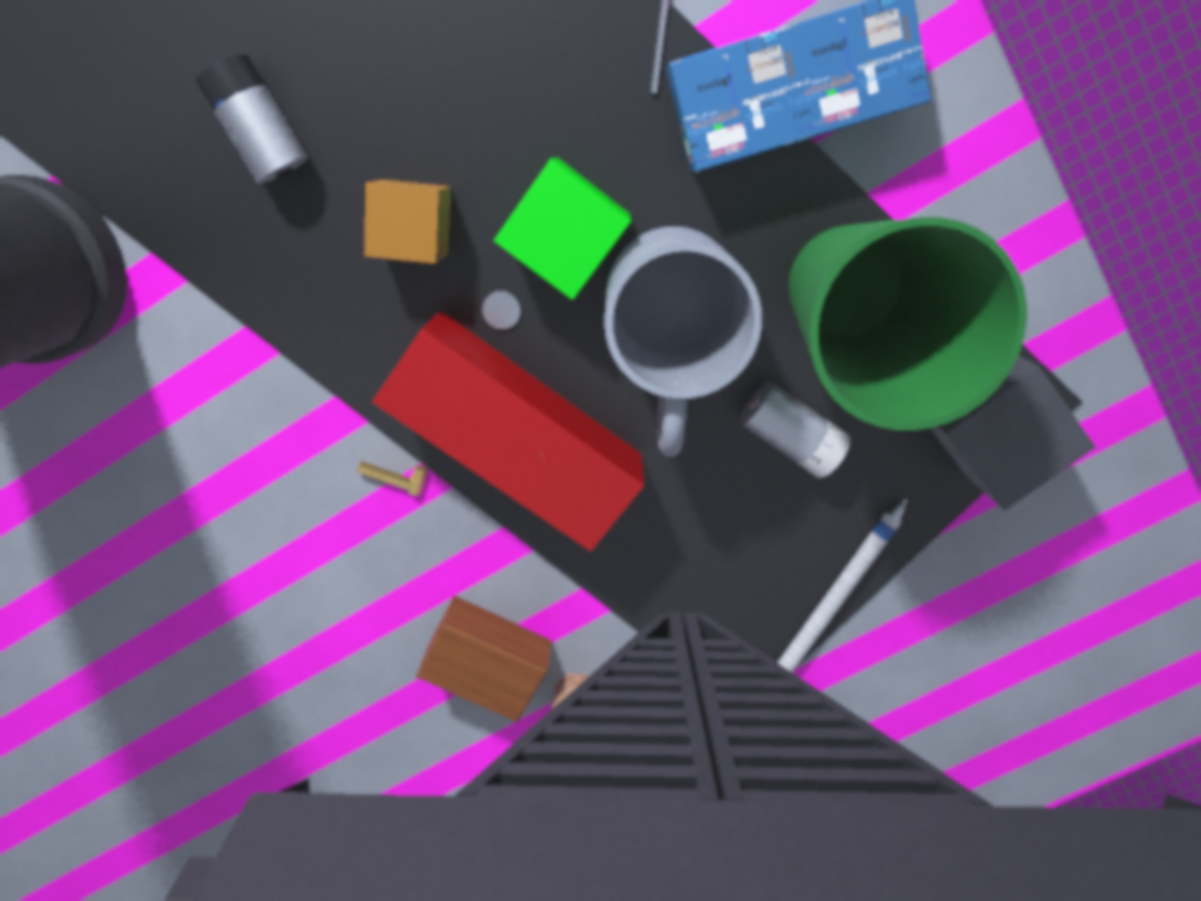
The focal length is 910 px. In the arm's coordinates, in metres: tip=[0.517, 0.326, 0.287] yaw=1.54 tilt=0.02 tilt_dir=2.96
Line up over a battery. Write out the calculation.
Battery: pixel (794, 430)
Going straight down, the gripper lands at: (636, 301)
Offset right in the image ≈ 0.078 m
Offset up in the image ≈ -0.060 m
Image right, in the arm's axes = (cos(yaw), sin(yaw)) = (cos(1.54), sin(1.54)) = (0.031, 1.000)
Image up, in the arm's axes = (-sin(yaw), cos(yaw)) = (-1.000, 0.031)
Move = offset right × image right + offset up × image up = 0.078 × (0.031, 1.000) + (-0.060) × (-1.000, 0.031) = (0.062, 0.076) m
Target = tip + move = (0.517, 0.326) + (0.062, 0.076) = (0.579, 0.402) m
Distance to move = √(0.062² + 0.076²) = 0.098 m
Lined up before moving (within 0.02 m)? 0.098 ≥ 0.02, so no
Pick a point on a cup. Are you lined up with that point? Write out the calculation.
Cup: pixel (909, 318)
Going straight down, the gripper lands at: (636, 301)
Offset right in the image ≈ 0.128 m
Offset up in the image ≈ -0.004 m
Image right, in the arm's axes = (cos(yaw), sin(yaw)) = (cos(1.54), sin(1.54)) = (0.031, 1.000)
Image up, in the arm's axes = (-sin(yaw), cos(yaw)) = (-1.000, 0.031)
Move = offset right × image right + offset up × image up = 0.128 × (0.031, 1.000) + (-0.004) × (-1.000, 0.031) = (0.008, 0.128) m
Target = tip + move = (0.517, 0.326) + (0.008, 0.128) = (0.525, 0.454) m
Distance to move = √(0.008² + 0.128²) = 0.128 m
Lined up (within 0.02 m)? 0.128 ≥ 0.02, so no
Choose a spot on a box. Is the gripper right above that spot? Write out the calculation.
Box: pixel (800, 81)
Going straight down, the gripper lands at: (636, 301)
Offset right in the image ≈ 0.068 m
Offset up in the image ≈ 0.100 m
Image right, in the arm's axes = (cos(yaw), sin(yaw)) = (cos(1.54), sin(1.54)) = (0.031, 1.000)
Image up, in the arm's axes = (-sin(yaw), cos(yaw)) = (-1.000, 0.031)
Move = offset right × image right + offset up × image up = 0.068 × (0.031, 1.000) + 0.100 × (-1.000, 0.031) = (-0.098, 0.071) m
Target = tip + move = (0.517, 0.326) + (-0.098, 0.071) = (0.419, 0.397) m
Distance to move = √((-0.098)² + 0.071²) = 0.121 m
Lined up (within 0.02 m)? 0.121 ≥ 0.02, so no
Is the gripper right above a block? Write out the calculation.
Block: pixel (563, 228)
Going straight down, the gripper lands at: (636, 301)
Offset right in the image ≈ -0.034 m
Offset up in the image ≈ 0.039 m
Image right, in the arm's axes = (cos(yaw), sin(yaw)) = (cos(1.54), sin(1.54)) = (0.031, 1.000)
Image up, in the arm's axes = (-sin(yaw), cos(yaw)) = (-1.000, 0.031)
Move = offset right × image right + offset up × image up = -0.034 × (0.031, 1.000) + 0.039 × (-1.000, 0.031) = (-0.040, -0.033) m
Target = tip + move = (0.517, 0.326) + (-0.040, -0.033) = (0.477, 0.293) m
Distance to move = √((-0.040)² + (-0.033)²) = 0.052 m
Lined up (within 0.02 m)? 0.052 ≥ 0.02, so no
